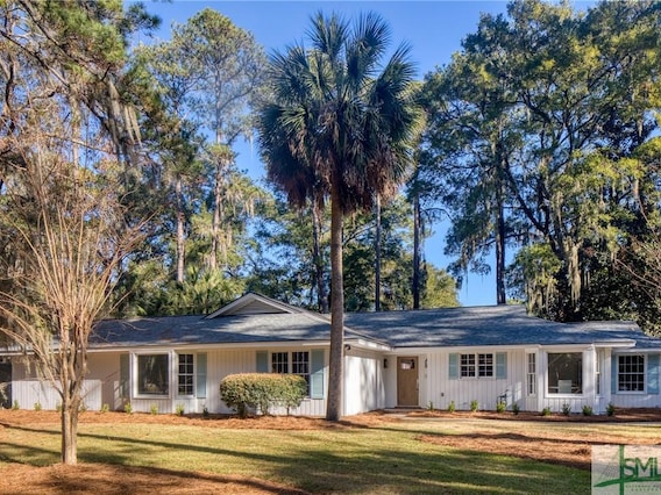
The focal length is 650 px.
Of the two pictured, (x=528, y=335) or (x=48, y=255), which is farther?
(x=528, y=335)

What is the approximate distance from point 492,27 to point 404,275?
48.5ft

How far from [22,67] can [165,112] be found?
2964 millimetres

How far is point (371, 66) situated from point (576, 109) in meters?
16.3

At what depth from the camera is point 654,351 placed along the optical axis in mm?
20574

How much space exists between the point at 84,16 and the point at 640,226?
2551 cm

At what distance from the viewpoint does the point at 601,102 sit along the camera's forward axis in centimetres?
2793

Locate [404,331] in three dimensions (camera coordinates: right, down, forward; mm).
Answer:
(2574, 2938, 22563)

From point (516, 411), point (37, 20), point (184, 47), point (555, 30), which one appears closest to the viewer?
point (37, 20)

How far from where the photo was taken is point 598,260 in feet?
94.9

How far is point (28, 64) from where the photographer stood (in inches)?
463

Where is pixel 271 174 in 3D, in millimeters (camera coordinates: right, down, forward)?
(-1505, -1864, 16645)

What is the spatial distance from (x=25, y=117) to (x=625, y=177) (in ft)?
77.7

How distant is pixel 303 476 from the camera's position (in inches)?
366

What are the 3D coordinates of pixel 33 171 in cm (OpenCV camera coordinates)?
(-464, -119, 1018)

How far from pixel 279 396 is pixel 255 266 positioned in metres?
22.1

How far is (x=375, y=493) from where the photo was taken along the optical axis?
824 centimetres

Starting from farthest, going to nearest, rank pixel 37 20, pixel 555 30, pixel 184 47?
pixel 184 47 → pixel 555 30 → pixel 37 20

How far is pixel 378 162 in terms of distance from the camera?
51.9 ft

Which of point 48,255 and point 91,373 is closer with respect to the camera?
point 48,255

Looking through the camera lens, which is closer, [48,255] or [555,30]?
[48,255]

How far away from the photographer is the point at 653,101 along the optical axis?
88.1ft

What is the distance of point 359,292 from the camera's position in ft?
126
